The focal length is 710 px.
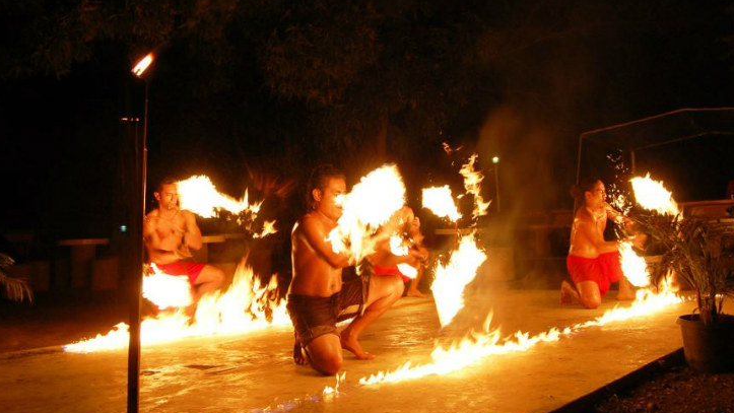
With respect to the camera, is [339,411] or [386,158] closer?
[339,411]

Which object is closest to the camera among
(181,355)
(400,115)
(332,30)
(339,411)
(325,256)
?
(339,411)

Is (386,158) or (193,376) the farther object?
(386,158)

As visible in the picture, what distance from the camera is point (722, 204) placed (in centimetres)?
1442

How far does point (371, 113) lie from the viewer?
1263 cm

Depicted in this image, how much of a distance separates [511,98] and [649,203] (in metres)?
10.1

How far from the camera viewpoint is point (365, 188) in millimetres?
7351

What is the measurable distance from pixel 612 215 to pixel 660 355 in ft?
11.7

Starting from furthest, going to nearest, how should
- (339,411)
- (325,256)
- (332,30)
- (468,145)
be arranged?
(468,145), (332,30), (325,256), (339,411)

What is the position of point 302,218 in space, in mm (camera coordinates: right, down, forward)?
(-551, 103, 6073)

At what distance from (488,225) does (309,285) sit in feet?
50.7

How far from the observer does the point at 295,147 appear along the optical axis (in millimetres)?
13570

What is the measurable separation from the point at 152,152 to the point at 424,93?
21.2ft

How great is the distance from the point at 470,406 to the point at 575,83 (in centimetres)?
1637

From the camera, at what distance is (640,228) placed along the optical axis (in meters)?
6.45

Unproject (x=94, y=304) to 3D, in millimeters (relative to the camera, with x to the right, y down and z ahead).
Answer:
(-4714, 1706, 12468)

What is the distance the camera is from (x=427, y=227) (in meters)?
16.1

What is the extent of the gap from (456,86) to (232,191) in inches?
216

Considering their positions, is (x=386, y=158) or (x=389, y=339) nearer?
(x=389, y=339)

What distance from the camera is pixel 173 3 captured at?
10.2 meters

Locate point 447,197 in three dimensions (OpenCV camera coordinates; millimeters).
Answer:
(1261, -144, 11207)

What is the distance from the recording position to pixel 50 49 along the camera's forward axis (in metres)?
10.1

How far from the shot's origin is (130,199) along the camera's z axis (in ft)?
14.7
